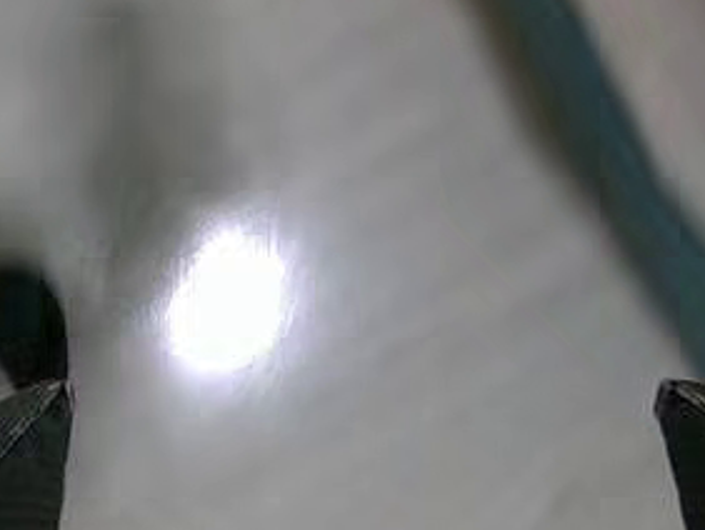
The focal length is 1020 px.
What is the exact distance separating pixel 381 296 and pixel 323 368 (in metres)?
0.060

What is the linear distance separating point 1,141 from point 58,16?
8.1cm

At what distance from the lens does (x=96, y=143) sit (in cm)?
60.2

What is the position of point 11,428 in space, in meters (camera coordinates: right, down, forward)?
(-0.032, 0.016, 0.094)

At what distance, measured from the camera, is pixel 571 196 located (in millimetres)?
639

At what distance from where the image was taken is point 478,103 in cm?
62.7

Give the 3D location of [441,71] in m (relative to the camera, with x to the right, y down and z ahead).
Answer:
(0.053, -0.117, 0.623)

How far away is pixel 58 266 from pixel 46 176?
55mm

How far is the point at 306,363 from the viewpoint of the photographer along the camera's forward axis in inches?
24.95

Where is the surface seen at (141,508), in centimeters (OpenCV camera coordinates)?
(-13.5, 15.5, 63.5)

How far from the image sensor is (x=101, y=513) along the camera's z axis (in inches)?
24.75

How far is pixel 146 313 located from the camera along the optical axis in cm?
61.5

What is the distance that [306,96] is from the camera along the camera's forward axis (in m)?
0.614

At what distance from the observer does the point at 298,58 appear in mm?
611

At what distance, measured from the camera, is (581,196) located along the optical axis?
2.098 ft
